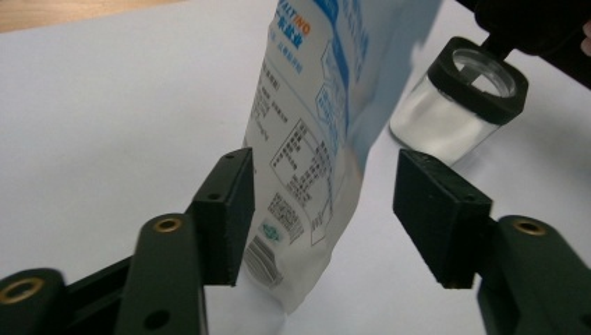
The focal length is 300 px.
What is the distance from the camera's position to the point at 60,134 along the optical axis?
205 mm

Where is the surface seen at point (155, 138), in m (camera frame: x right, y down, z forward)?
(-0.103, -0.021, 0.222)

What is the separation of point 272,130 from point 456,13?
1.739 feet

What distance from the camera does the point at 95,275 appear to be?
0.224 ft

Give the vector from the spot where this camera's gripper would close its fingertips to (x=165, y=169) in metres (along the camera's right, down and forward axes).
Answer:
(-0.101, -0.001, 0.099)

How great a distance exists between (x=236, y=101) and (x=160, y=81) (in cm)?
6.4

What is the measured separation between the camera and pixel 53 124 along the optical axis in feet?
0.681

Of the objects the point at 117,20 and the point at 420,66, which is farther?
the point at 420,66

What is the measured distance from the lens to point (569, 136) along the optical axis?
1.235 ft

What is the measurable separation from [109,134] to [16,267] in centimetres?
9.6

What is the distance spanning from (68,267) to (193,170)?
0.292 feet

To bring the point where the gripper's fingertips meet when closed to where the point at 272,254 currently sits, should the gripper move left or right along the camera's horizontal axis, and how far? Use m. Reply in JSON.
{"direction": "left", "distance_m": 0.022}

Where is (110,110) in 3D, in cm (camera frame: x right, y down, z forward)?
(-13.9, -4.3, 22.6)

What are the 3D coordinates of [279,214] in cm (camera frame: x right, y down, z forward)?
(-0.8, 2.2, 14.4)

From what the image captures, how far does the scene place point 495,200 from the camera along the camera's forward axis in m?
0.279

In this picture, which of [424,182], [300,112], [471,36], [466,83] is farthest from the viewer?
[471,36]

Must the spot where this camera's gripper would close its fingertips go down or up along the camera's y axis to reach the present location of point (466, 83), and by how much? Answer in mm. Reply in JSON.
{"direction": "up", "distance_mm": 64}

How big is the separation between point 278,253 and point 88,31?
265 millimetres

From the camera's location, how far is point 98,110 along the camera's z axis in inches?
8.77

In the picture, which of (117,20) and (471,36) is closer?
(117,20)

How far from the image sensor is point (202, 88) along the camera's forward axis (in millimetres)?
262

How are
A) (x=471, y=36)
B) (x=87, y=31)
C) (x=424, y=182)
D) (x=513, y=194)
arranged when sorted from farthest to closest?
(x=471, y=36), (x=513, y=194), (x=87, y=31), (x=424, y=182)

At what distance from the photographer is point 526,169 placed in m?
0.317

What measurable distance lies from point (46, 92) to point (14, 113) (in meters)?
0.025

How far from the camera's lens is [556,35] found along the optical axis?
0.789ft

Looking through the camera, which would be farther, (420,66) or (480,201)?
(420,66)

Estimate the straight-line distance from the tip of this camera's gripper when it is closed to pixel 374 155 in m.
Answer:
0.170
